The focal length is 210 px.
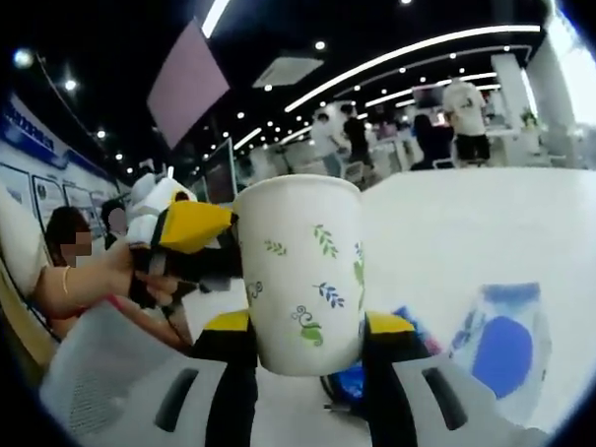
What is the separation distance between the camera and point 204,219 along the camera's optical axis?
0.10 meters

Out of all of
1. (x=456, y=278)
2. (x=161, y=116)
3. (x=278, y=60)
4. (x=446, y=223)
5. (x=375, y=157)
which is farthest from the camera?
(x=375, y=157)

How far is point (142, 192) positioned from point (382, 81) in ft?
17.78

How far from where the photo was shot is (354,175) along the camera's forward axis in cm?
296.6

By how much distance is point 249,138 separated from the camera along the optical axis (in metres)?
4.64

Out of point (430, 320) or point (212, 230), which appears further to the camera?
point (430, 320)

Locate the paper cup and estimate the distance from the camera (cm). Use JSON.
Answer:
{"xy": [301, 270], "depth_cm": 7.7}

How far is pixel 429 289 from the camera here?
0.849 ft

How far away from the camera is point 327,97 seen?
4221mm

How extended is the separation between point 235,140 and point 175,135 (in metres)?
4.34

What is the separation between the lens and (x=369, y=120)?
3.09 metres

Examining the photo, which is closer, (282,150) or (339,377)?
(339,377)

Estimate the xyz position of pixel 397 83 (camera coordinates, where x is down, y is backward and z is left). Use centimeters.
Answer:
(-337.7, -374.6, -234.0)

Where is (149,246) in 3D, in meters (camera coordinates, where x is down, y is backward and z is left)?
(0.015, -0.110, 0.097)

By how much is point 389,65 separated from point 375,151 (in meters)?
2.51

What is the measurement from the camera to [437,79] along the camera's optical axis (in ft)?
10.72

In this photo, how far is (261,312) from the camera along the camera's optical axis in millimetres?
80

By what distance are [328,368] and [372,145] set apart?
144.88 inches
